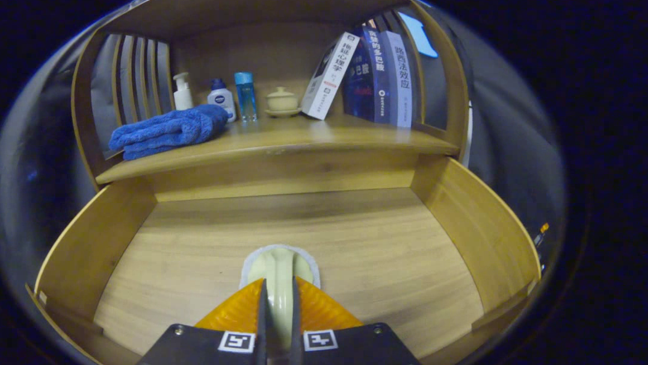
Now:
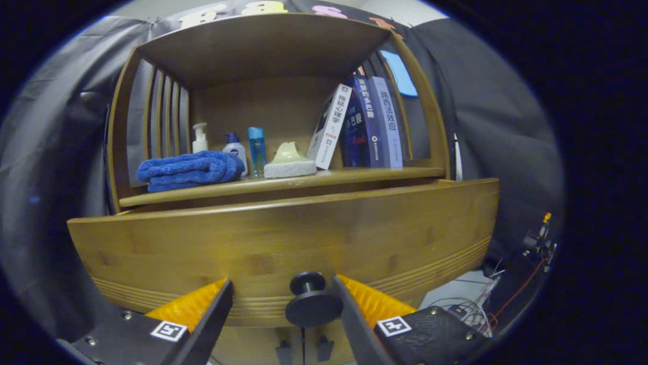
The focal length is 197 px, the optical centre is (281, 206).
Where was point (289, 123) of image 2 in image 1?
[285, 66]
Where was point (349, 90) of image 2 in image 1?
[356, 39]
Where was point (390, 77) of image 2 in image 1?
[407, 35]
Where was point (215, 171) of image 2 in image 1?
[188, 133]
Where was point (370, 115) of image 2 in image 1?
[380, 68]
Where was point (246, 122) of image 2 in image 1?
[235, 66]
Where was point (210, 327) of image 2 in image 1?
on the gripper
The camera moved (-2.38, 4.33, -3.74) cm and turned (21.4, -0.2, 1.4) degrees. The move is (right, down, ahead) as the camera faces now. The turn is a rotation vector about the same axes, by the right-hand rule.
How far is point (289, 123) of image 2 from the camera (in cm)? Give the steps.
In image 1: (285, 66)
Lens distortion: too large to triangulate
Depth: about 56.2 cm
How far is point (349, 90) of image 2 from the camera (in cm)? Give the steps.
In image 1: (356, 39)
Lens distortion: too large to triangulate
Depth: about 38.0 cm
